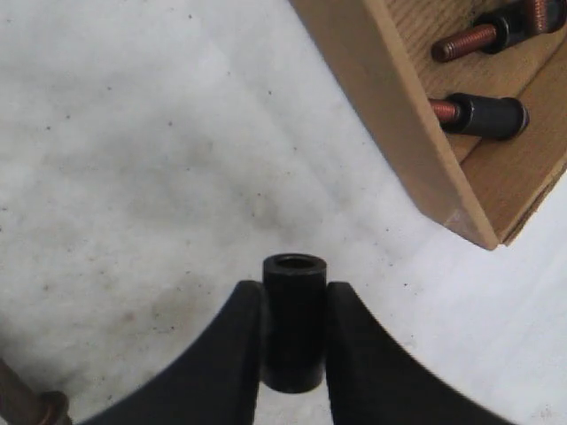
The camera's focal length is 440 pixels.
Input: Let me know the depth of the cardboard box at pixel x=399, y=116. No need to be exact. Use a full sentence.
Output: From the viewpoint of this photo, the cardboard box at pixel x=399, y=116 is 153 mm away.
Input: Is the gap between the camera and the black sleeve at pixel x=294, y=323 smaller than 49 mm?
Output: No.
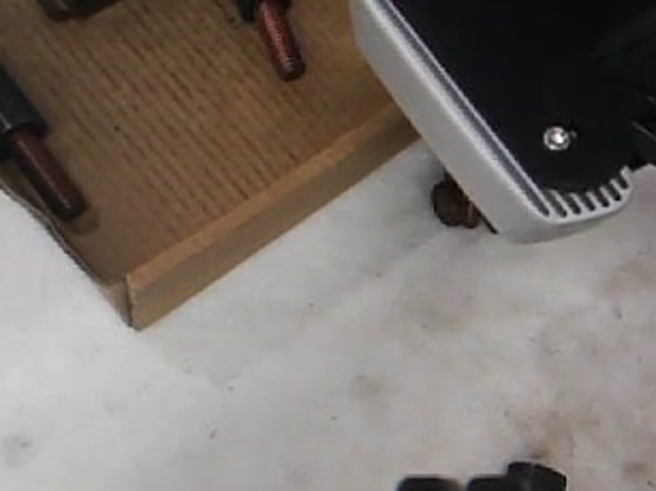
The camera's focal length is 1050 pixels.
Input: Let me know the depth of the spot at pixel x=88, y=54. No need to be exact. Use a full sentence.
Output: From the viewpoint of this photo, the spot at pixel x=88, y=54 is 355 mm away.
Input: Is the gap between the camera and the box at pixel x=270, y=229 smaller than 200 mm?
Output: No.
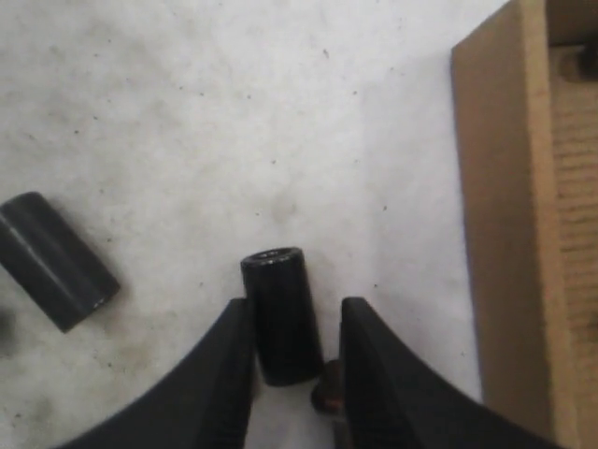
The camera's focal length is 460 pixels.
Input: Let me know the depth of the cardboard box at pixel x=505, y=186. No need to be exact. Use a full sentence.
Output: From the viewpoint of this photo, the cardboard box at pixel x=505, y=186 is 114 mm away.
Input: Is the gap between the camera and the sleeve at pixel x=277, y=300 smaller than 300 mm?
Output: Yes.
